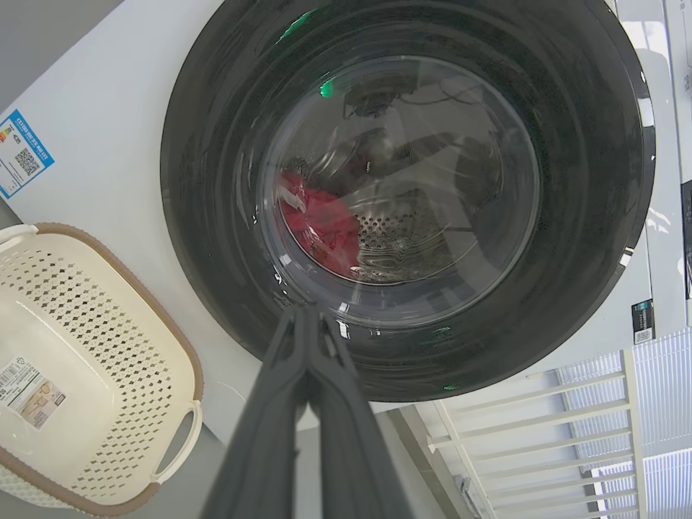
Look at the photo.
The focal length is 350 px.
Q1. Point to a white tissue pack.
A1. Can't see any white tissue pack

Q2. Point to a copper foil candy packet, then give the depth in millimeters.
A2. Not found

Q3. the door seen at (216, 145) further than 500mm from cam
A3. No

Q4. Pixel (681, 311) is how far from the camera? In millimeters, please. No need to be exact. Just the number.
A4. 419

